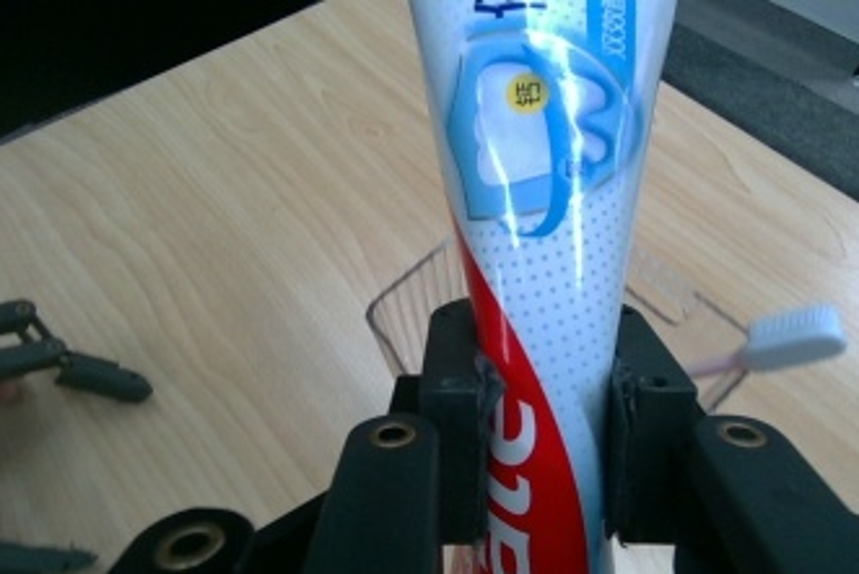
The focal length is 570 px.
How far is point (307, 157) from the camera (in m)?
0.393
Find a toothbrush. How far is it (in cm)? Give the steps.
Pixel: (782, 341)
Edge pixels: (758, 320), (770, 370)
Span in the image = √((770 - 758)² + (370 - 320)²) = 51 px
True span ≈ 1.6 cm
Distance from the camera = focal length · true span / span in the image = 570 · 1.6 / 51 = 17.9 cm
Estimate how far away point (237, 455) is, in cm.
28.5
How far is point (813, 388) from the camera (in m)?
0.304
